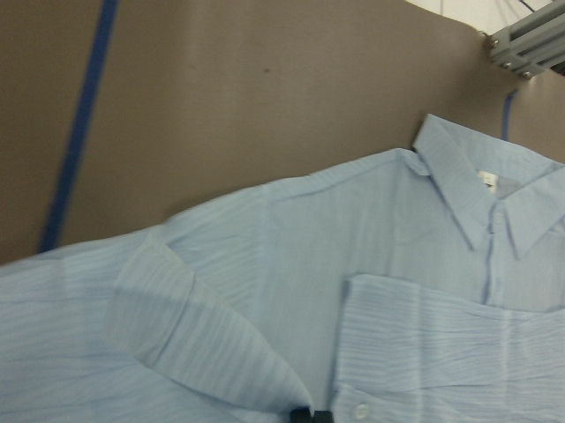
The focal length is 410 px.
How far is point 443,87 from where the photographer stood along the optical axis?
406 millimetres

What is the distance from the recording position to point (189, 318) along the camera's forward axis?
244 millimetres

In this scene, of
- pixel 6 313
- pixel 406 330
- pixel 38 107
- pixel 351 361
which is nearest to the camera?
pixel 6 313

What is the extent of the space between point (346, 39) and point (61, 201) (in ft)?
0.871

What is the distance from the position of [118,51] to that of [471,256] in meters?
0.349

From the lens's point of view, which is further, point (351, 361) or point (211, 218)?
point (351, 361)

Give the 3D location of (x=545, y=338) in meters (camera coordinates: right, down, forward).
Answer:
(0.271, 0.129, 0.422)

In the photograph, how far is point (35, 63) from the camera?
10.01 inches

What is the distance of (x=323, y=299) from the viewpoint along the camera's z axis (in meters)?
0.319

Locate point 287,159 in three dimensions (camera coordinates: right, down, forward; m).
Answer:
(0.003, -0.043, 0.322)

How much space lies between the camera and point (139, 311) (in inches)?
9.55

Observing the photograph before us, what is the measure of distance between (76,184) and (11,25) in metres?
0.105

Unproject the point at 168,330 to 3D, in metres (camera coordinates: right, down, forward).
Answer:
(-0.068, 0.069, 0.243)

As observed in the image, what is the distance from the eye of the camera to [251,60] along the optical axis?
0.319 m

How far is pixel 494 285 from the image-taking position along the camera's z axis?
40.0cm

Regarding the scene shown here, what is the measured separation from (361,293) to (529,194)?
238mm

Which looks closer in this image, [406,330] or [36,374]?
[36,374]

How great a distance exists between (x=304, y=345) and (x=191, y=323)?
0.100 m

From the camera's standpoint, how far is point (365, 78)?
0.366 m

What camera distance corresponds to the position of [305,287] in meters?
0.314

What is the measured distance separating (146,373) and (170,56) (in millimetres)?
213

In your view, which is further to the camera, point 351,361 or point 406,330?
point 406,330

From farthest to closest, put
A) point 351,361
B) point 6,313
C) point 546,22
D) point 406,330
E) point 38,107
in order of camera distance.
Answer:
point 546,22
point 406,330
point 351,361
point 38,107
point 6,313
